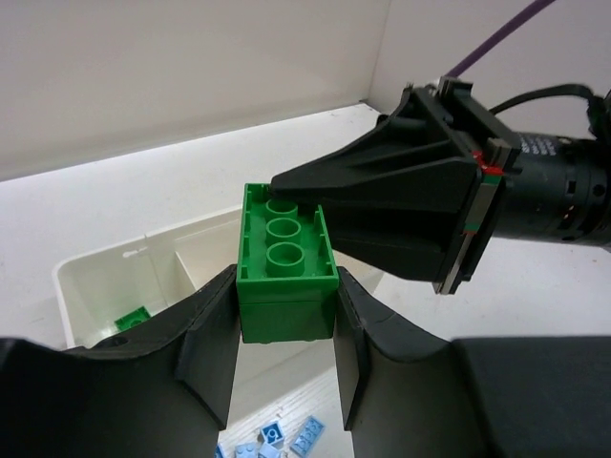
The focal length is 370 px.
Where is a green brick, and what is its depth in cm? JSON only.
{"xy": [284, 320], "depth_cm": 12.5}
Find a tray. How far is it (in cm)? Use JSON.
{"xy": [72, 287], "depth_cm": 32.0}
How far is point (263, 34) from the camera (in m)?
0.64
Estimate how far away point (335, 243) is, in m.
0.17
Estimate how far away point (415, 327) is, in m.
0.09
